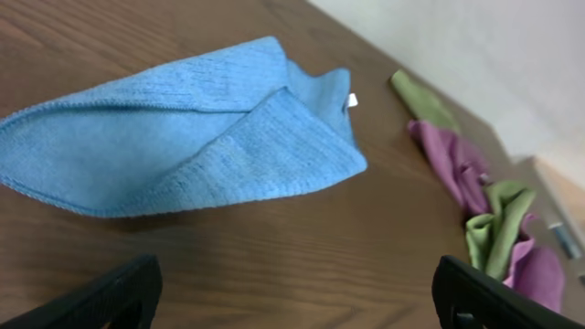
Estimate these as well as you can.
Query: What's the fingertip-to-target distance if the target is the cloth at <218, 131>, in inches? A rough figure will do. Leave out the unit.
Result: 8
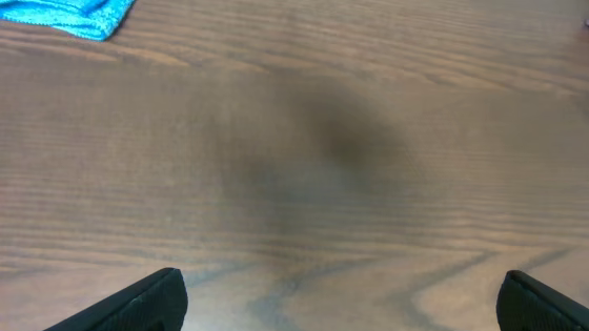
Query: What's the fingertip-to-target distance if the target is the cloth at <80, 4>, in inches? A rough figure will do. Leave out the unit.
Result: 14
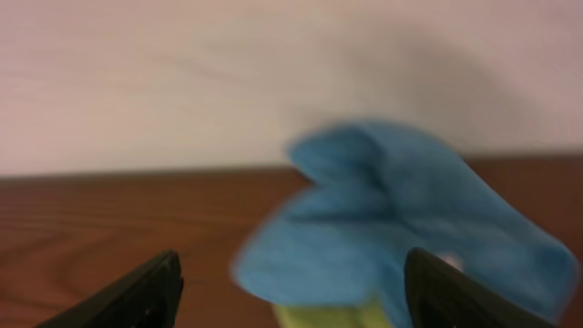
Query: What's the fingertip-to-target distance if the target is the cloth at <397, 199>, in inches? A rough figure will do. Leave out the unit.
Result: 8
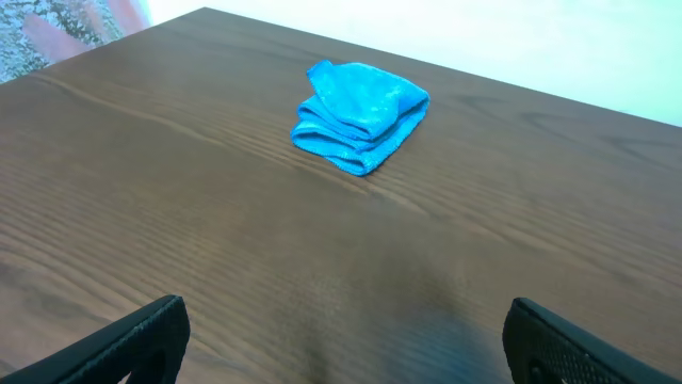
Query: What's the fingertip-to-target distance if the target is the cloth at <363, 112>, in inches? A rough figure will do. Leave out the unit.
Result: 12
